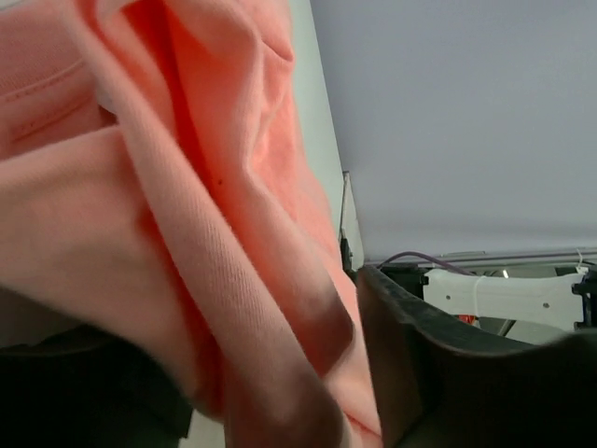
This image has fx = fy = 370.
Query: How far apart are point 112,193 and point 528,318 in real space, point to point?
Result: 50.6 cm
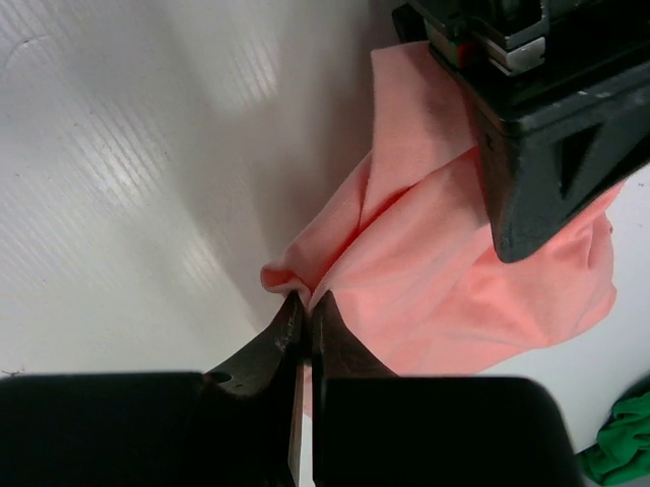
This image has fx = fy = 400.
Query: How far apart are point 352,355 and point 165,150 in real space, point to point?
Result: 14.2 cm
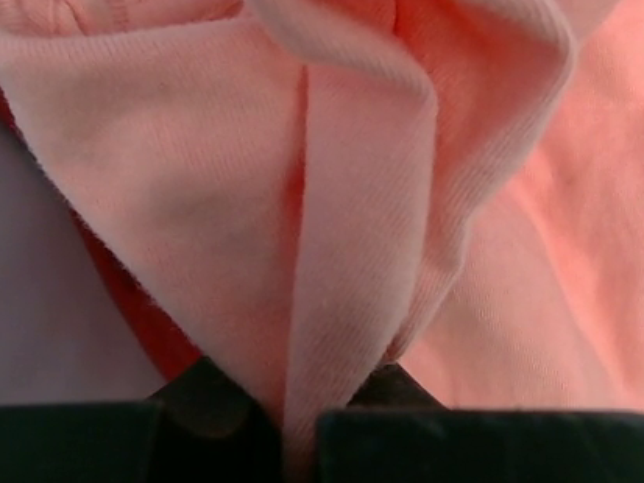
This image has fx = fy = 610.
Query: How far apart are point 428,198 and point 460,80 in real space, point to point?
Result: 2.3 cm
